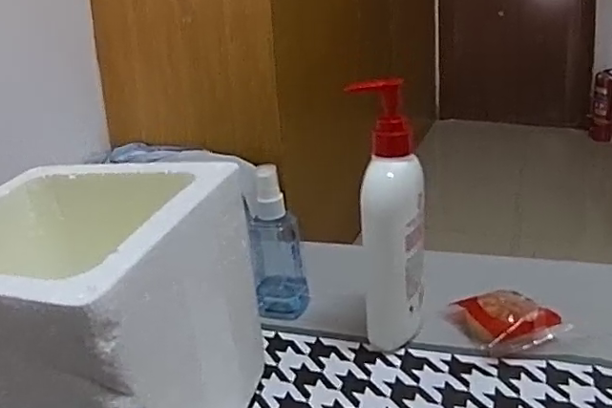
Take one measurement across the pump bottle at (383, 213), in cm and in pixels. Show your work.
True size ≈ 4.7 cm
Opposite edges: (359, 216), (425, 210)
Size in the image = √((425 − 359)² + (216 − 210)²) = 66 px
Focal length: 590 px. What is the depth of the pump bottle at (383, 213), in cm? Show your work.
Distance = focal length × true size / size in the image = 590 × 4.7 / 66 = 42.0 cm
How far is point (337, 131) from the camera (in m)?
1.96
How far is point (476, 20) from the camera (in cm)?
354.9
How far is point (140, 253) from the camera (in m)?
0.25
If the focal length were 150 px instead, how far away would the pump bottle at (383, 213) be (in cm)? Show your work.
Distance = focal length × true size / size in the image = 150 × 4.7 / 66 = 10.7 cm
